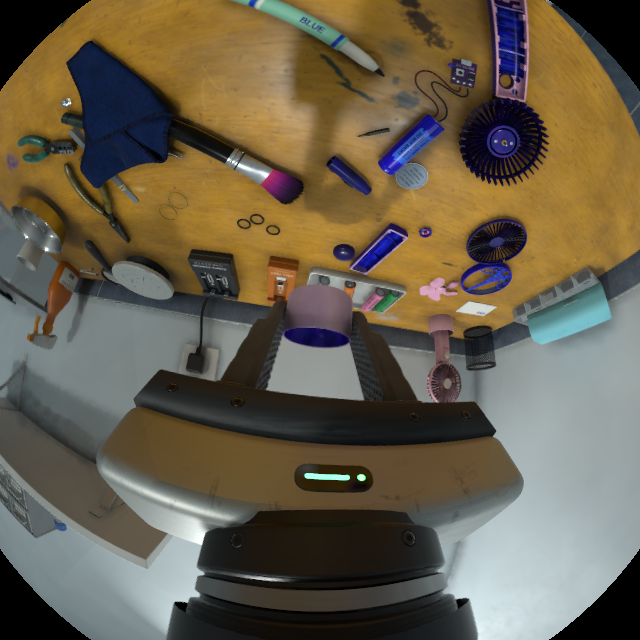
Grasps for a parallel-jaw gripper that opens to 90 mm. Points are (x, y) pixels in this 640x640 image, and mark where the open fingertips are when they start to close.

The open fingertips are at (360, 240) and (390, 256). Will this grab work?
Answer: Yes

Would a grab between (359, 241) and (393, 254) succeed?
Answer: Yes

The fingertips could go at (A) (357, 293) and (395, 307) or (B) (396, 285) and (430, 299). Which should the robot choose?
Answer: A

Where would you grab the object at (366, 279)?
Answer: [[361, 291], [398, 303]]

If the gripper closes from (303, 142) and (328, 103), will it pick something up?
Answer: No

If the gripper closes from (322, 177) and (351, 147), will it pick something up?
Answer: Yes

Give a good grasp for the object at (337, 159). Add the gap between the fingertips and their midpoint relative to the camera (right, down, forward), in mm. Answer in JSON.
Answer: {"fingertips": [[338, 183], [364, 162]], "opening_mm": 35, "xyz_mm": [29, -136, 190]}

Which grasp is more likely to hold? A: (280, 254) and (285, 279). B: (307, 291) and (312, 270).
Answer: A

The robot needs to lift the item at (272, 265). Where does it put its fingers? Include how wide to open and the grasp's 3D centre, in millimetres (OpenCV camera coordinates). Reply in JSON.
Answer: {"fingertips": [[262, 264], [304, 271]], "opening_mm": 64, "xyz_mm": [-55, -79, 350]}

